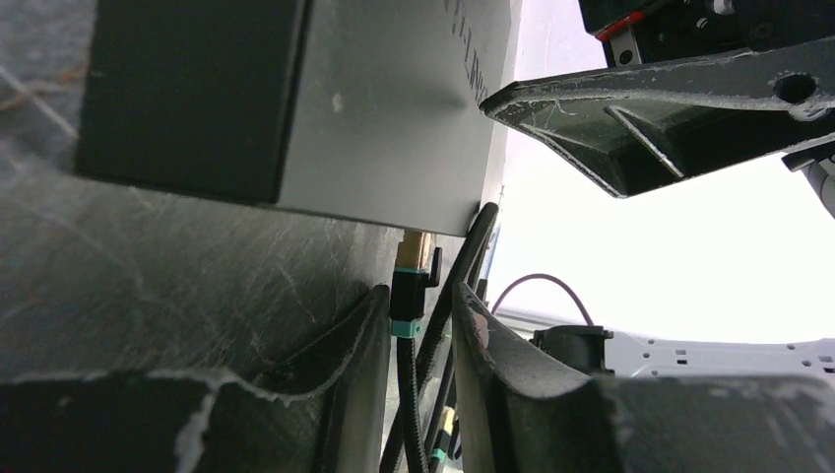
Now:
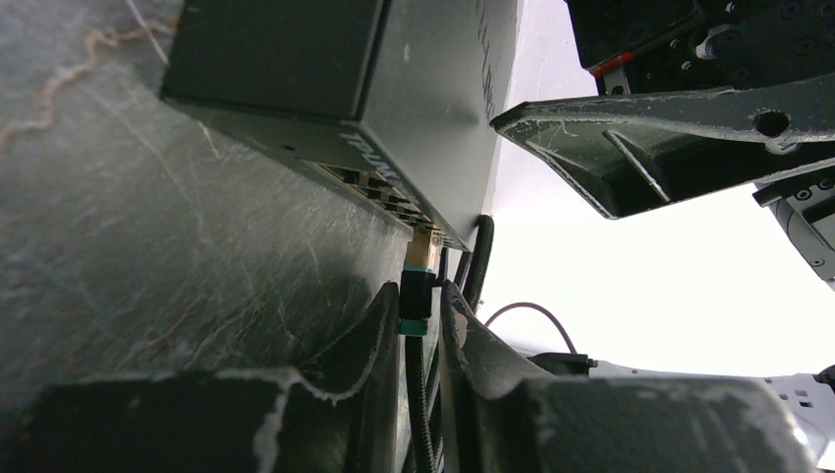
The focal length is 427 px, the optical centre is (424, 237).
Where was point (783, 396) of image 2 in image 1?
[806, 363]
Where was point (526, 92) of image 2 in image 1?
[534, 55]
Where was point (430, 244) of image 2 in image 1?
[422, 244]
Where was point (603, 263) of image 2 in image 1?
[619, 229]
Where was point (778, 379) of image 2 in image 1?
[802, 345]
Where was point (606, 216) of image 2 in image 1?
[614, 195]
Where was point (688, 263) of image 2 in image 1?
[708, 225]
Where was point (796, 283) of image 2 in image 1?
[823, 240]
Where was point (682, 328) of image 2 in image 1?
[703, 291]
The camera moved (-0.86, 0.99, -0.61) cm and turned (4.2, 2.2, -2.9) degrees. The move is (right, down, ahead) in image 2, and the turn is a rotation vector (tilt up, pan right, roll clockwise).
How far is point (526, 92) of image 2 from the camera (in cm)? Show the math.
In image 1: (534, 55)
Lens distortion: small
With the camera's turn undone = (534, 55) rotated by (-4.2, -2.2, 2.9) degrees = (522, 98)
Disparity in y = 98 − 92 = 6 px, too small to triangulate
Depth by eye ≈ 58.9 cm
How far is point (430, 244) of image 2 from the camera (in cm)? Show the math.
In image 1: (422, 244)
Lens distortion: small
With the camera's turn undone = (422, 244) rotated by (-4.2, -2.2, 2.9) degrees = (404, 275)
Disparity in y = 275 − 244 = 31 px
Pixels from centre = 275 − 237 = 38 px
Depth = (focal length × move down − pixels from centre × move ahead) ÷ disparity = (427 × 0.99 − 38 × (-0.61)) ÷ 31 = (422.73 − (-23.18)) ÷ 31 = 445.91 ÷ 31 = 14.4 cm
